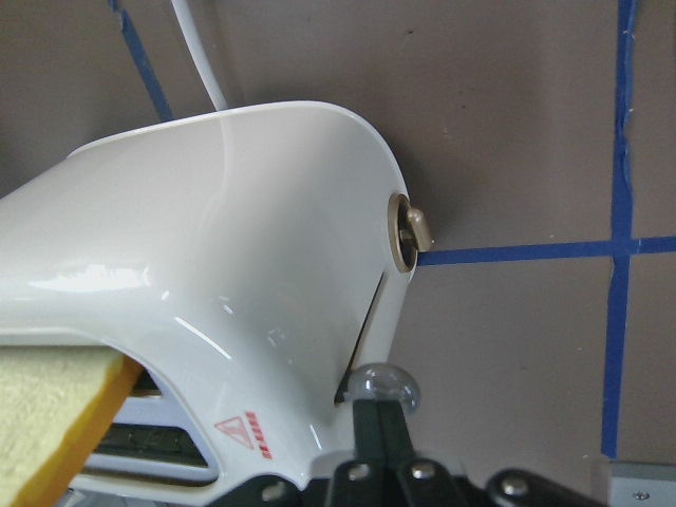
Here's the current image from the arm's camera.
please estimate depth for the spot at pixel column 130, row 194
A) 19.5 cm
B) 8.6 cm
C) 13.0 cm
A)

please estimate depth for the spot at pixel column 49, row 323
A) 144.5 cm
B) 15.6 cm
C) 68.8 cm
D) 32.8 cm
B)

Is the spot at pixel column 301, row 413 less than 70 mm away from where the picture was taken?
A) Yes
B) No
B)

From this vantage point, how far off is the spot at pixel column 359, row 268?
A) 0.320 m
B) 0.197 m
B)

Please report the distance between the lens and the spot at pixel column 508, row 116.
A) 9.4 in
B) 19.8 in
A)

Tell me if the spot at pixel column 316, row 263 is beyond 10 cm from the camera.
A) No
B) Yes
B)

